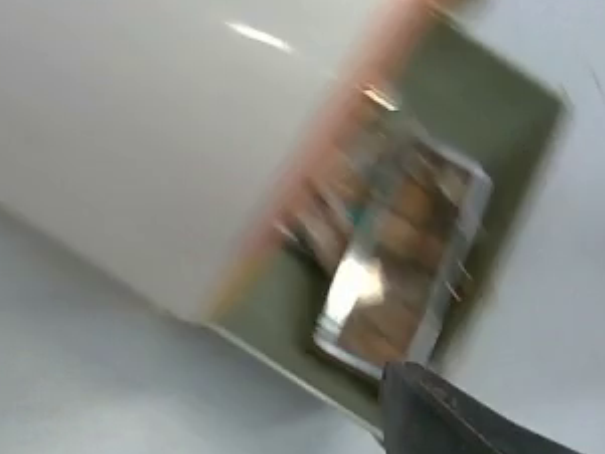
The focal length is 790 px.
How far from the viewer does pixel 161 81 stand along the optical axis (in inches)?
8.71

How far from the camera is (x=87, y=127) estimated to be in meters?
0.234

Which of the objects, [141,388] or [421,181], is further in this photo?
[421,181]

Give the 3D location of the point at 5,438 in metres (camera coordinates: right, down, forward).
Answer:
(-0.147, 0.105, 0.368)

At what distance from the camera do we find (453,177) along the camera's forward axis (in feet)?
1.420

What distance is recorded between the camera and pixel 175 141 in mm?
228

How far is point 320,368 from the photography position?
376mm

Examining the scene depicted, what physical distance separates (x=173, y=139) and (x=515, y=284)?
324 mm

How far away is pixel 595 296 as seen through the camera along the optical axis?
0.516m

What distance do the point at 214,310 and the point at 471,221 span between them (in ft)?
0.608

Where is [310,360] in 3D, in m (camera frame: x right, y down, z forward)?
(0.003, 0.064, 0.379)

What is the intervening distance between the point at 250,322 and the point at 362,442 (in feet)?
0.351

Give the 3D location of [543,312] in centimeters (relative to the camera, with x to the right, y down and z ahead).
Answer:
(14.4, 5.3, 49.9)

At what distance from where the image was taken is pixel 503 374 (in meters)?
0.474

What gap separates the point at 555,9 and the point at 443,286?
0.282m

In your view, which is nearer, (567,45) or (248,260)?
(248,260)

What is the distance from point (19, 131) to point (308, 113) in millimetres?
94

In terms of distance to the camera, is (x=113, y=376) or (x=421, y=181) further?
(x=421, y=181)

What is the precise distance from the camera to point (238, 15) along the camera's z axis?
21.5 cm

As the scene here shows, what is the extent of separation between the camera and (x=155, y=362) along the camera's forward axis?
0.408 meters

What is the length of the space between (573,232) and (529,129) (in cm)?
10.8

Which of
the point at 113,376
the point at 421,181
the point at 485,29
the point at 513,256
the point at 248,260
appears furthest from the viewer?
the point at 485,29

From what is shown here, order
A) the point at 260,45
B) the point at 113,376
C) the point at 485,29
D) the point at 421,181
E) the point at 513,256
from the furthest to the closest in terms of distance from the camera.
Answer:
1. the point at 485,29
2. the point at 513,256
3. the point at 421,181
4. the point at 113,376
5. the point at 260,45
